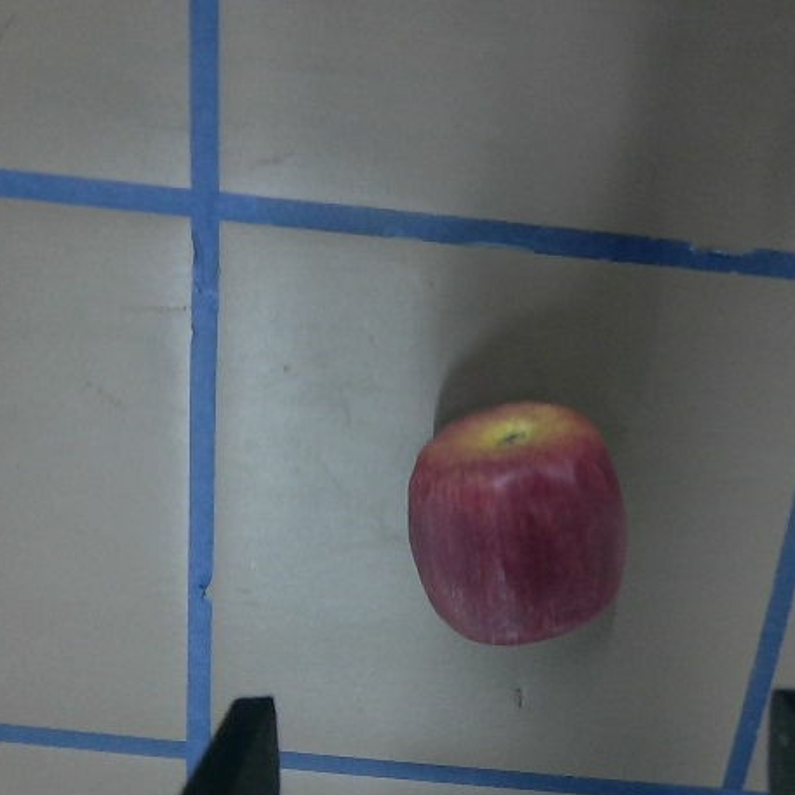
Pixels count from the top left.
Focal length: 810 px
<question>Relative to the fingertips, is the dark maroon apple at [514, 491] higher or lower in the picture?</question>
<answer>The dark maroon apple at [514, 491] is higher in the picture.</answer>
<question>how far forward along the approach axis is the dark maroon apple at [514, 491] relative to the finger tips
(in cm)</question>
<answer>That'd be 9.3 centimeters.</answer>
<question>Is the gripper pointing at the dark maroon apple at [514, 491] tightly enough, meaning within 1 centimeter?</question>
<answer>no</answer>
